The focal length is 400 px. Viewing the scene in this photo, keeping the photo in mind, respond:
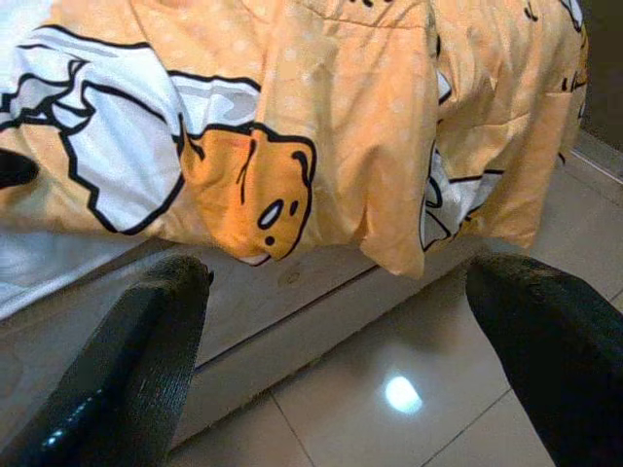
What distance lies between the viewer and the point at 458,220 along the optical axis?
49.5cm

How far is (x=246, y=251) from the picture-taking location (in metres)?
0.30

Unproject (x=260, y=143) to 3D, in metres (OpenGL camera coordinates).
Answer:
(-0.039, 0.068, -0.307)

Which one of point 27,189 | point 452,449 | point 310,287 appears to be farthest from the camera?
point 452,449

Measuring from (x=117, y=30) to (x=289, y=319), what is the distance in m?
0.40

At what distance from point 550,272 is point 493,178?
1.598ft

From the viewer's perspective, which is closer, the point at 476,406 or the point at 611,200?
the point at 476,406

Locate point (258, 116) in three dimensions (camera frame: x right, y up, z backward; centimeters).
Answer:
(-4.1, 9.0, -31.2)

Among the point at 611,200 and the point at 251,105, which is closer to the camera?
the point at 251,105

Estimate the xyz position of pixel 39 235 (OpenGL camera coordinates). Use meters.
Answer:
(-0.194, -0.004, -0.282)

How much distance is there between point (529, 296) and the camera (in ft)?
0.25

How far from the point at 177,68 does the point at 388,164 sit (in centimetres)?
20.3

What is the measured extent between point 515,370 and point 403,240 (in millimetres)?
318

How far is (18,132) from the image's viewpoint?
281mm

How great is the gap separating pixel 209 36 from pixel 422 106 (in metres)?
0.20

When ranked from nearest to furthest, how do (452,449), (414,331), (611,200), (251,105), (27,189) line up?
(27,189) < (251,105) < (452,449) < (414,331) < (611,200)

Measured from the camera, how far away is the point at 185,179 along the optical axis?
303 millimetres

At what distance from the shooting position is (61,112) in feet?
0.96

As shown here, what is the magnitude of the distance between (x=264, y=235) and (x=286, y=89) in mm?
122

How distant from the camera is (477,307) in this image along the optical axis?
98mm

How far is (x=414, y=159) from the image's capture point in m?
0.36

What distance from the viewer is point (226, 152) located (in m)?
0.31
